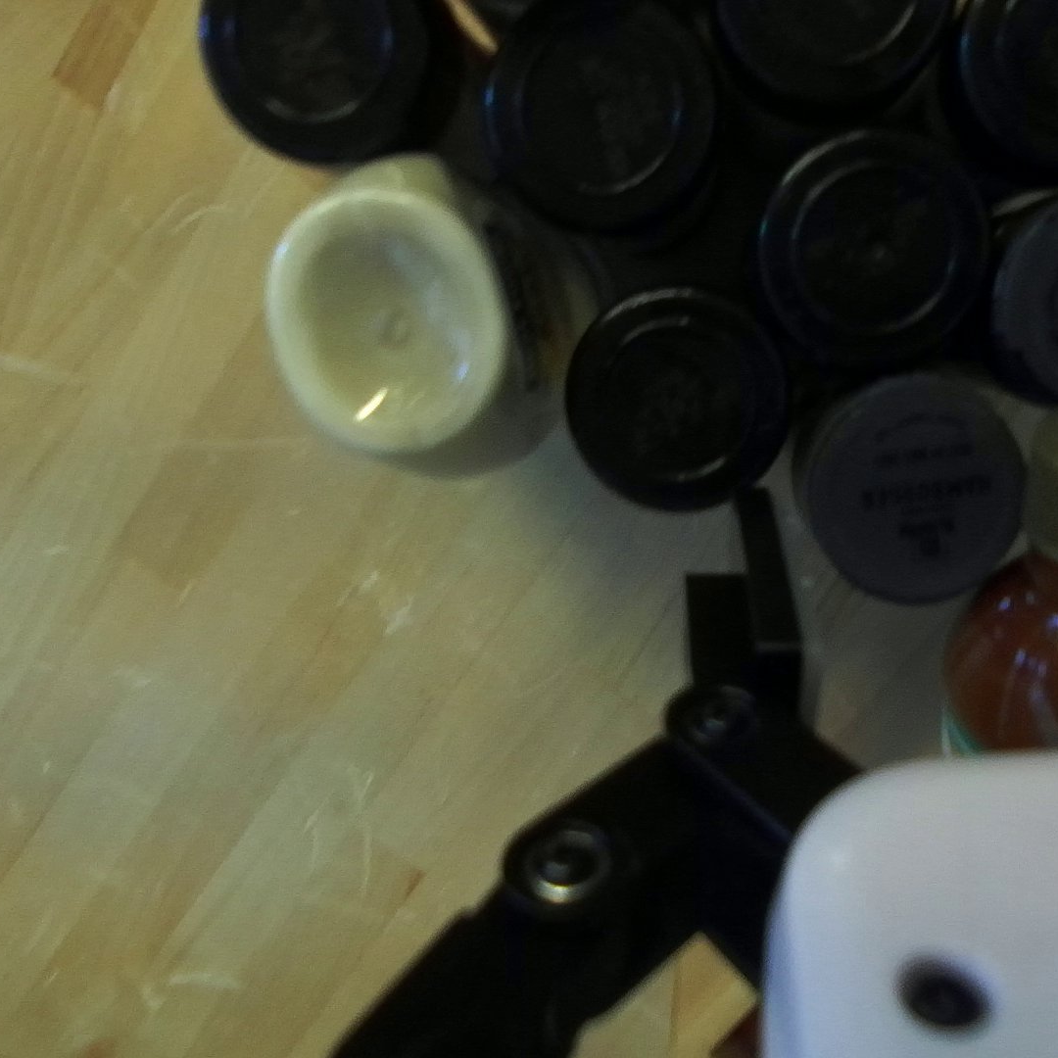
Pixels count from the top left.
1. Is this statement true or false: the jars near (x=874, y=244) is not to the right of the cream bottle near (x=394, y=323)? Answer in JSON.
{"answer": "false"}
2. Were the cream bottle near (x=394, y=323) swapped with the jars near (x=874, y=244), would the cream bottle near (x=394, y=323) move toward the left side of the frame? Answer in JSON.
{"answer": "no"}
